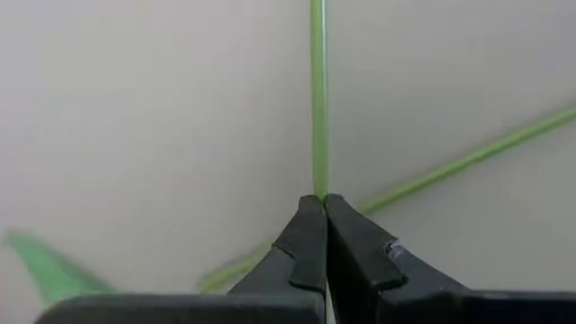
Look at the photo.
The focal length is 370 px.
<question>Work out how far the thin green stem at <316, 70> is from the camera's viewpoint. Measure in centimeters. Round it.</question>
<answer>12cm</answer>
<question>Report the depth value at pixel <38, 261>. Measure in centimeters. Round it.</question>
<answer>13cm</answer>
<question>If you measured straight from the thin green stem at <316, 70> to pixel <362, 228> with a ruler, what would you get? Measure in centimeters. Round it.</question>
<answer>6cm</answer>
<question>depth from camera for pixel <155, 174>
Measure in centimeters. Round it.</question>
<answer>13cm</answer>
<question>quick check: pixel <341, 97> or pixel <362, 228> closer to cam?</question>
<answer>pixel <362, 228></answer>
<question>Which is nearer to the camera, would you say: pixel <88, 218> or pixel <378, 314>?</question>
<answer>pixel <378, 314></answer>
